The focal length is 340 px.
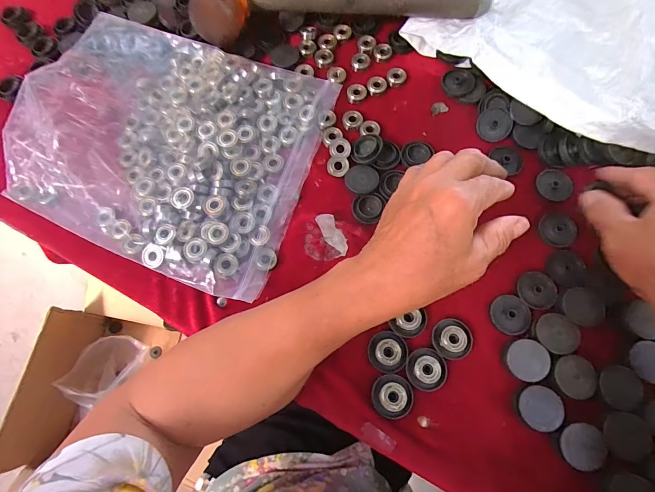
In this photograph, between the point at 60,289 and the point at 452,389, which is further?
the point at 60,289

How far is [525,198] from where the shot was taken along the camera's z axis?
33.4cm

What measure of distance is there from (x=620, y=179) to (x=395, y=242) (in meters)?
0.21

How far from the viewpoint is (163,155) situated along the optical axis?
13.30 inches

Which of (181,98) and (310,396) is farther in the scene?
(181,98)

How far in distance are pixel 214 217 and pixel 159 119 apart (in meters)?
0.14

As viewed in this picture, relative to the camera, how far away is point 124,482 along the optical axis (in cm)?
19.7

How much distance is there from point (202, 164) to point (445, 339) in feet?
0.90

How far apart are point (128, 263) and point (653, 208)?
432 millimetres

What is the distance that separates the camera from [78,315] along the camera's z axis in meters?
0.83

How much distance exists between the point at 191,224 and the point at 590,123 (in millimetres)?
368

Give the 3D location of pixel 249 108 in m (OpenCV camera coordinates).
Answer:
(-0.082, -0.143, 0.350)

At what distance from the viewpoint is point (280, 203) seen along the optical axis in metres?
0.33

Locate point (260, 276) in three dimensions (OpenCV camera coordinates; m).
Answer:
(-0.062, 0.028, 0.306)

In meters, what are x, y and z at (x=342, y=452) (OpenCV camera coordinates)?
(0.016, 0.239, 0.389)

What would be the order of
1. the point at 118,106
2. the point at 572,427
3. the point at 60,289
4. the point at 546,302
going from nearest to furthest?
1. the point at 572,427
2. the point at 546,302
3. the point at 118,106
4. the point at 60,289

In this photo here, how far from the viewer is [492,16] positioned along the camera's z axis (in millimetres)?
355

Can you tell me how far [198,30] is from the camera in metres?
0.36

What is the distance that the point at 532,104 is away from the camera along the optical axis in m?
0.33

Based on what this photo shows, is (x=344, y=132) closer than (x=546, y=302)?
No

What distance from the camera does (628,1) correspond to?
0.29 meters

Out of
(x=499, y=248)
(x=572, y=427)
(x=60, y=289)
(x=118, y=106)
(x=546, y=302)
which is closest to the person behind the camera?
(x=499, y=248)

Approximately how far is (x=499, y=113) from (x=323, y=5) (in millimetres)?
216
